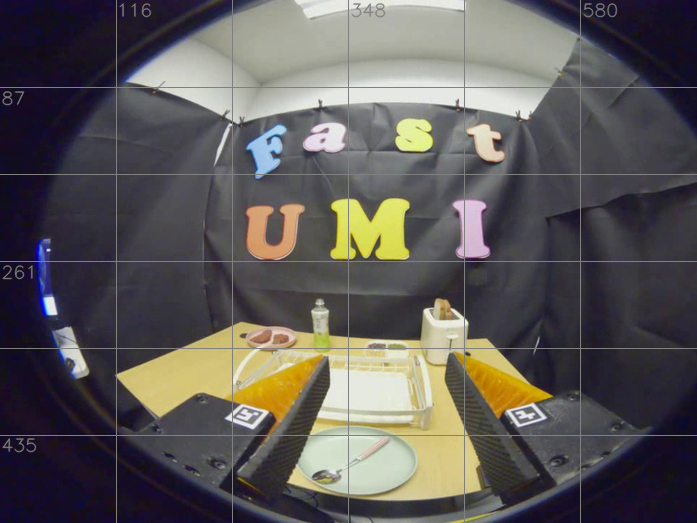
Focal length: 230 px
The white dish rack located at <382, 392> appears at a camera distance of 47.4 cm.
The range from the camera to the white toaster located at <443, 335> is 61.6 cm.
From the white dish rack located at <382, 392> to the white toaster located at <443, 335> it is 27.3 cm.
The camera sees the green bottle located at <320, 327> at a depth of 76.6 cm.
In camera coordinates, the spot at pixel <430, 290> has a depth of 96.4 cm.
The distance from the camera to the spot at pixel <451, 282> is 95.4 cm.
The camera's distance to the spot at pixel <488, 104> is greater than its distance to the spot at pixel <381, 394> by 46.0 cm.
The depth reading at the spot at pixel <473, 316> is 93.7 cm.
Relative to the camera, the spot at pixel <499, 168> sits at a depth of 91.4 cm.
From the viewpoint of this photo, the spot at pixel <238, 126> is 112.7 cm away.
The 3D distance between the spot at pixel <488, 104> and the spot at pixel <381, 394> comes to 174.2 cm.
